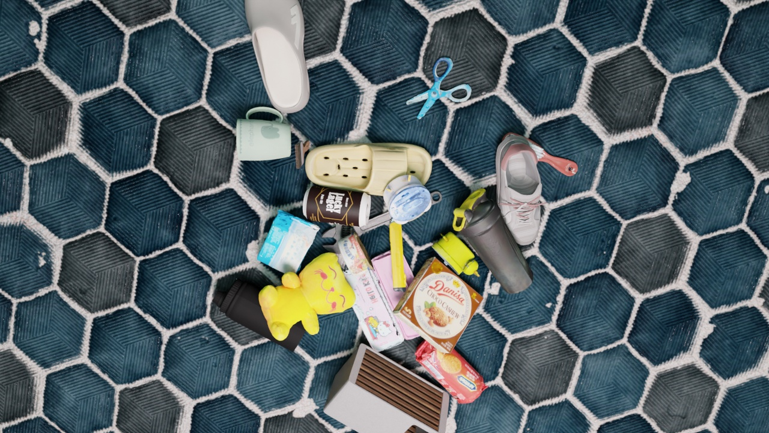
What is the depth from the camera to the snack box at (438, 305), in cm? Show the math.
Edge pixels: (410, 283), (465, 329)
Real size across the view ≈ 14.8 cm
Size in the image = √((465 − 410)² + (329 − 283)²) = 72 px
Focal length ≈ 550 px
Distance from the camera = focal length × real size / size in the image = 550 × 14.8 / 72 = 113.1 cm
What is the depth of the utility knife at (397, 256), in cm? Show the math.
Edge pixels: (394, 221), (400, 291)
Real size across the view ≈ 14.6 cm
Size in the image = √((400 − 394)² + (291 − 221)²) = 70 px
Distance from the camera = focal length × real size / size in the image = 550 × 14.6 / 70 = 114.7 cm
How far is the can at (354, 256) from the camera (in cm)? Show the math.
Edge pixels: (346, 236), (359, 272)
Real size across the view ≈ 7.9 cm
Size in the image = √((359 − 346)² + (272 − 236)²) = 38 px
Distance from the camera = focal length × real size / size in the image = 550 × 7.9 / 38 = 114.3 cm
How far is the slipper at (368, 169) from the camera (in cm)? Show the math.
Edge pixels: (305, 170), (431, 166)
Real size across the view ≈ 25.6 cm
Size in the image = √((431 − 305)² + (170 − 166)²) = 126 px
Distance from the camera = focal length × real size / size in the image = 550 × 25.6 / 126 = 111.7 cm
